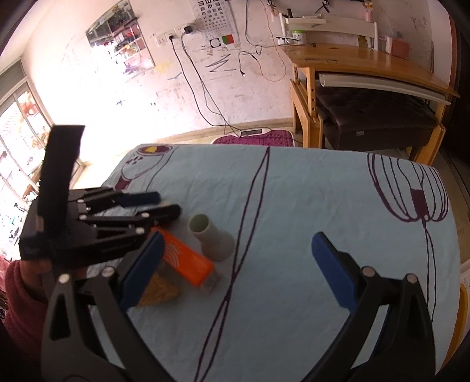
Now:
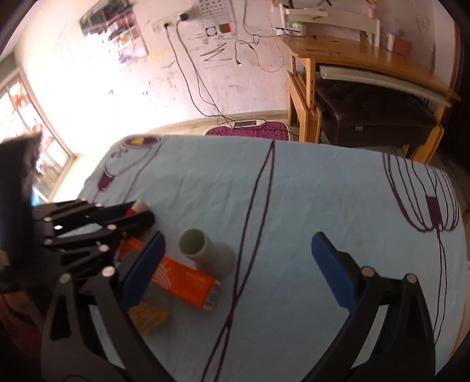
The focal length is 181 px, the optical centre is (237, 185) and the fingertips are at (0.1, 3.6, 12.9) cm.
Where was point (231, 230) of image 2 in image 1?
[231, 221]
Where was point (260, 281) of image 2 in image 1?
[254, 262]
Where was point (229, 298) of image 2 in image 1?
[228, 276]
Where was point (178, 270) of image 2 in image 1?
[186, 251]
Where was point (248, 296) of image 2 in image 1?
[244, 275]
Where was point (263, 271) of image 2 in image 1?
[256, 253]
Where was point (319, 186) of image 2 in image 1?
[305, 184]
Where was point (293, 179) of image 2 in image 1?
[283, 178]
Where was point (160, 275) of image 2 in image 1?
[171, 255]
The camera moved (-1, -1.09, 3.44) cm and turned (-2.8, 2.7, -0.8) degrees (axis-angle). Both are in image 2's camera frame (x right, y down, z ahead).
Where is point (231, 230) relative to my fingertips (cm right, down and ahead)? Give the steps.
In image 1: (231, 221)
Lens distortion: too large to triangulate
Depth by eye ≈ 14.8 cm
Right of the camera ≈ -0.6 cm
Down from the camera ≈ 3.8 cm
Offset = (right, down, depth) − fingertips = (-0.6, 3.8, 14.8) − (0.1, 3.6, 12.9) = (-0.7, 0.2, 1.9) cm
Is that point where the fingertips would close? no
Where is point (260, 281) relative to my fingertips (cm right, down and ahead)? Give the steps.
In image 1: (254, 262)
Lens distortion: too large to triangulate
Depth by eye ≈ 11.9 cm
Right of the camera ≈ 1.6 cm
Down from the camera ≈ 7.1 cm
Offset = (right, down, depth) − fingertips = (1.6, 7.1, 11.9) − (0.1, 3.6, 12.9) = (1.5, 3.5, -1.0) cm
Is that point where the fingertips would close? no
